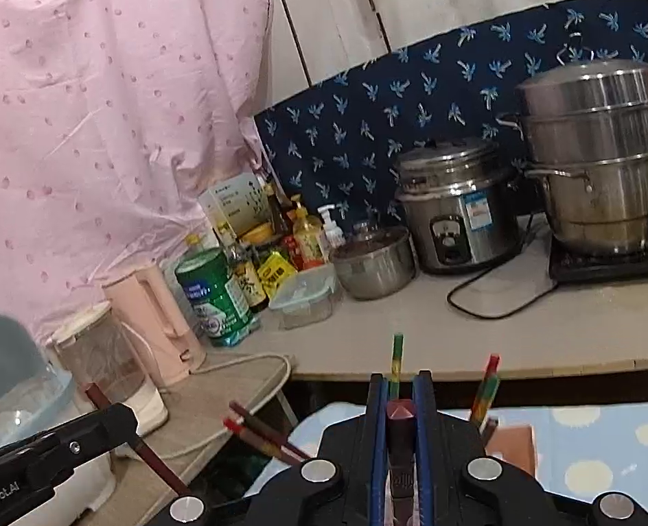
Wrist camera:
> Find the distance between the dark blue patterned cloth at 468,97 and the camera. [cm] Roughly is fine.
95
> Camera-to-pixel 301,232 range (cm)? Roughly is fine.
116
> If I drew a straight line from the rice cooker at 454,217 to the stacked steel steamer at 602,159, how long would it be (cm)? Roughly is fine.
33
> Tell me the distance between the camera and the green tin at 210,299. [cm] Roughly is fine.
94
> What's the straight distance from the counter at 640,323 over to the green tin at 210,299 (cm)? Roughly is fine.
84
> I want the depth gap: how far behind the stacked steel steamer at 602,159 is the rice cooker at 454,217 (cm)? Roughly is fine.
27
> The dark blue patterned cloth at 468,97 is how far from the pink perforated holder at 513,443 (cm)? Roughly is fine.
88
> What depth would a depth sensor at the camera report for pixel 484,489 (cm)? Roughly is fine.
6
